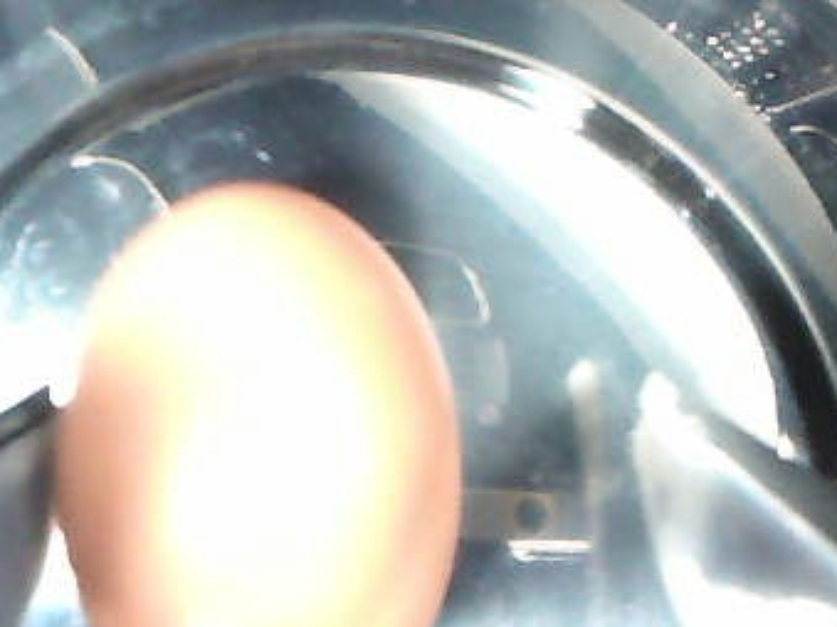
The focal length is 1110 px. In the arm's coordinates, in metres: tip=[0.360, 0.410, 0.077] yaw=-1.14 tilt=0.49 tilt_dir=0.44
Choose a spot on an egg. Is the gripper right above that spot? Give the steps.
Egg: at (258, 457)
Spot straight below the gripper: (354, 409)
Offset right in the picture ~ -0.008 m
Offset up in the picture ~ -0.002 m
Picture right, in the arm's axes = (cos(yaw), sin(yaw)) = (cos(-1.14), sin(-1.14)) = (0.418, -0.909)
Picture up, in the arm's axes = (-sin(yaw), cos(yaw)) = (0.909, 0.418)
Move = offset right * picture right + offset up * picture up = -0.008 * (0.418, -0.909) + (-0.002) * (0.909, 0.418) = (-0.005, 0.006) m
New position = tip + move = (0.360, 0.410) + (-0.005, 0.006) = (0.355, 0.416) m
Distance to move = sqrt((-0.005)**2 + 0.006**2) = 0.008 m
Lined up (within 0.02 m)? 0.008 < 0.02, so yes
